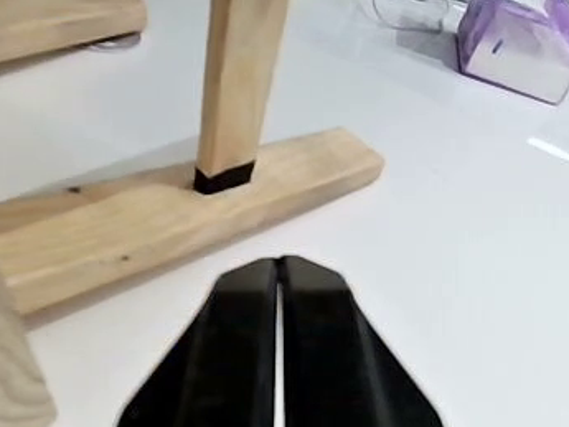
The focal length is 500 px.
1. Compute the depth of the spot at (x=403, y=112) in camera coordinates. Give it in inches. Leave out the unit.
15
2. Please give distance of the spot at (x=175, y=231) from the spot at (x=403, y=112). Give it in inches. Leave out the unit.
9
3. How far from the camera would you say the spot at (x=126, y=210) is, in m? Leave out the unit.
0.20
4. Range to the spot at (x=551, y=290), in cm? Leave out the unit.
26
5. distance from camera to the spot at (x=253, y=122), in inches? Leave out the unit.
8
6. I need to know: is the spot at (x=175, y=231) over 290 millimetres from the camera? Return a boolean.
false
